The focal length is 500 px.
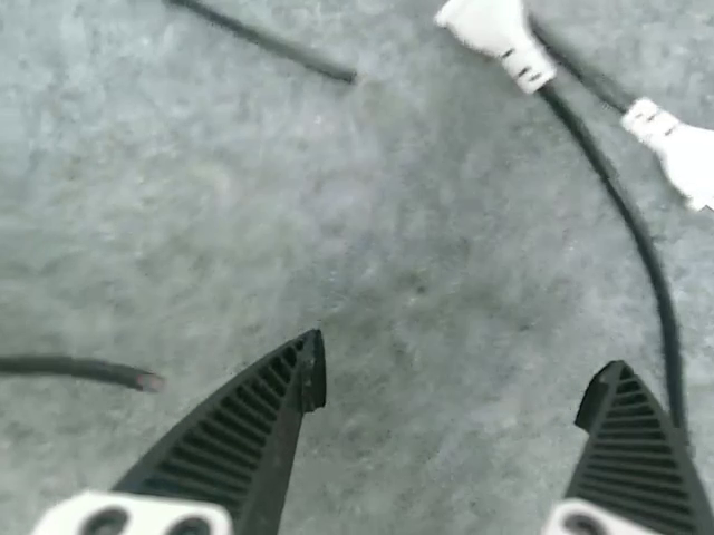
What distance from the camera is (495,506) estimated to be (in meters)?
0.144

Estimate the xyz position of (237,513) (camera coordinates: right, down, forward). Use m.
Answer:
(-0.020, 0.038, 0.078)

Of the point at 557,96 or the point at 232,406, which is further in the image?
the point at 557,96

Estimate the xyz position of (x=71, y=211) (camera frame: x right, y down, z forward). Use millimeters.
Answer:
(-82, -16, 141)

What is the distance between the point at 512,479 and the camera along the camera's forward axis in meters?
0.146

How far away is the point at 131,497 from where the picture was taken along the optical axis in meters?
0.074

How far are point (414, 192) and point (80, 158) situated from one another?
0.097 metres

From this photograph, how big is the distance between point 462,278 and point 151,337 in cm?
9.1

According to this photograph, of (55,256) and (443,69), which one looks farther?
(443,69)

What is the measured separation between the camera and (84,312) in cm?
13.8

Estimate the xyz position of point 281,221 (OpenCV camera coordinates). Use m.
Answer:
(-0.025, -0.014, 0.148)

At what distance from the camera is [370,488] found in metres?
0.141

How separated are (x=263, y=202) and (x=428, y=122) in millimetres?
58

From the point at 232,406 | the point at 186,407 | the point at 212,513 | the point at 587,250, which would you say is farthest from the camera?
the point at 587,250

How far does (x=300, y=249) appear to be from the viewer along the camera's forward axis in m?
0.148

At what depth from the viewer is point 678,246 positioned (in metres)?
0.164

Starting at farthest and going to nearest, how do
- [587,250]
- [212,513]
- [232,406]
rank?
[587,250], [232,406], [212,513]

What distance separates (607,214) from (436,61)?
7.4cm

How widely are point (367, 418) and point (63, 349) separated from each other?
0.085 metres

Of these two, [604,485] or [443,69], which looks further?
[443,69]

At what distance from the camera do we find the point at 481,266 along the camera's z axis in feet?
0.505

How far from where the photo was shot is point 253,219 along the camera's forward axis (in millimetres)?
147

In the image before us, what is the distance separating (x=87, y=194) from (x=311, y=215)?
63 mm
